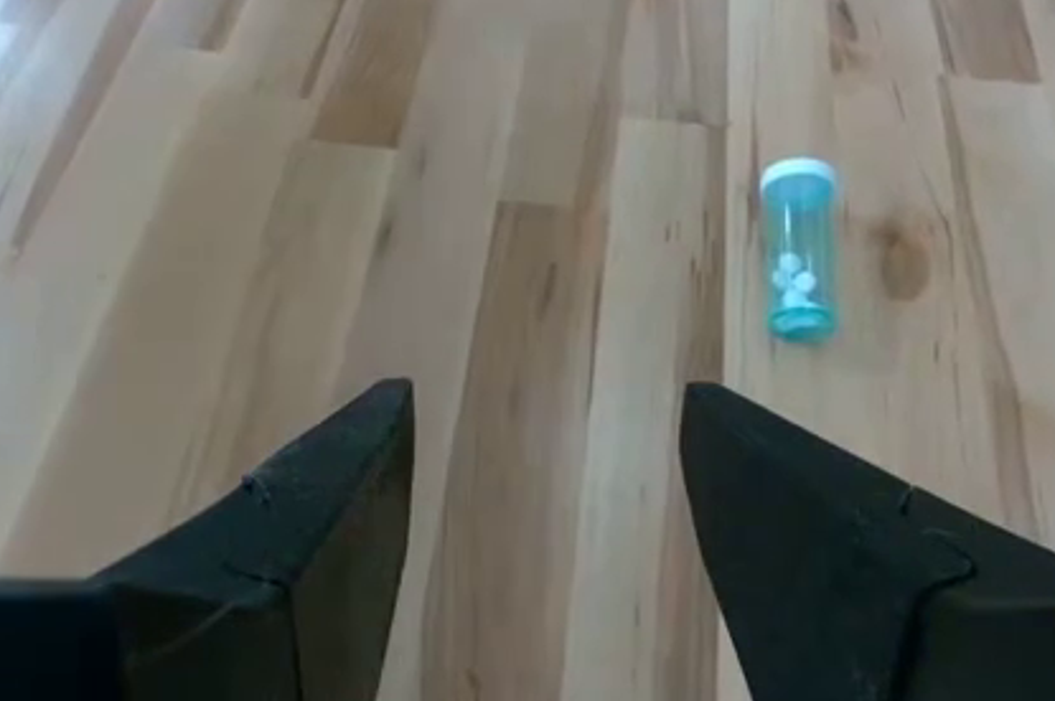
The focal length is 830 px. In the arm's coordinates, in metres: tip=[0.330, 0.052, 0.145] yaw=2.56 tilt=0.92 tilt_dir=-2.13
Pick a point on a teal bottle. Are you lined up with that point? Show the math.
Teal bottle: pixel (796, 250)
Going straight down, the gripper lands at: (543, 628)
Offset right in the image ≈ 0.096 m
Offset up in the image ≈ 0.124 m
Image right, in the arm's axes = (cos(yaw), sin(yaw)) = (cos(2.56), sin(2.56)) = (-0.836, 0.549)
Image up, in the arm's axes = (-sin(yaw), cos(yaw)) = (-0.549, -0.836)
Move = offset right × image right + offset up × image up = 0.096 × (-0.836, 0.549) + 0.124 × (-0.549, -0.836) = (-0.148, -0.051) m
Target = tip + move = (0.330, 0.052) + (-0.148, -0.051) = (0.182, 0.001) m
Length of the move = √((-0.148)² + (-0.051)²) = 0.157 m
Lined up (within 0.02 m)? 0.157 ≥ 0.02, so no
